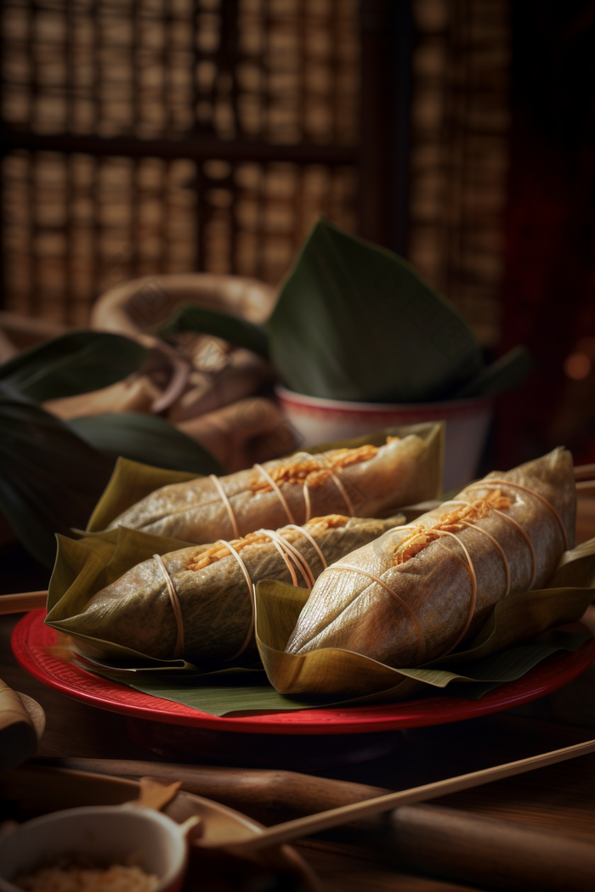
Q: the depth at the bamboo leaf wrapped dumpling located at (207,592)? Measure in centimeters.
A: Around 45.0cm.
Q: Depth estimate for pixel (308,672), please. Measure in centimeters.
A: 41.2cm from the camera.
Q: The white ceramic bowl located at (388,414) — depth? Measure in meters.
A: The camera is 0.632m from the white ceramic bowl located at (388,414).
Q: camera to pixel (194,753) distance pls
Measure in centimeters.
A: Pixel (194,753) sits about 42.3cm away.
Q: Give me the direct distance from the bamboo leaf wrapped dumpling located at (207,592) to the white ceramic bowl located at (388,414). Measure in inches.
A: About 8.4in apart.
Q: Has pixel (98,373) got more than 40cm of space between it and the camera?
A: yes
